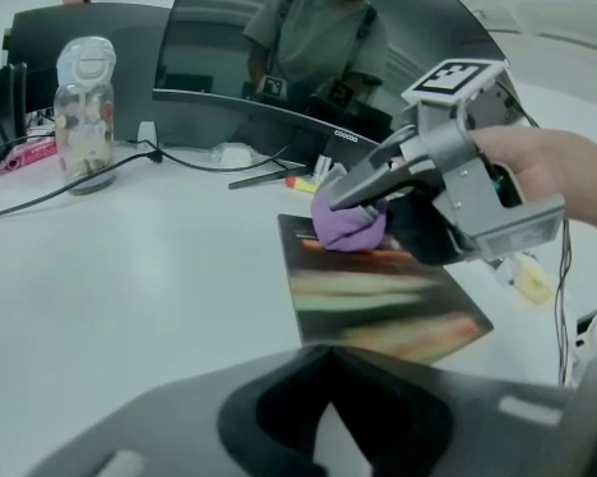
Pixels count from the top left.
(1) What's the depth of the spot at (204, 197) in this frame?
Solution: The camera is 24.0cm from the spot at (204, 197).
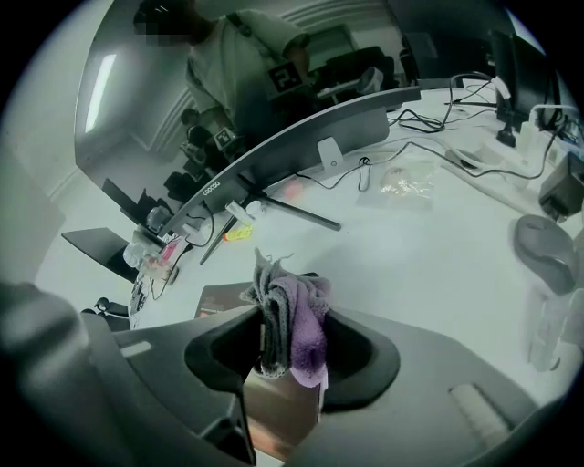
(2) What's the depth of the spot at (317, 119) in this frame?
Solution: The camera is 12.6cm from the spot at (317, 119).
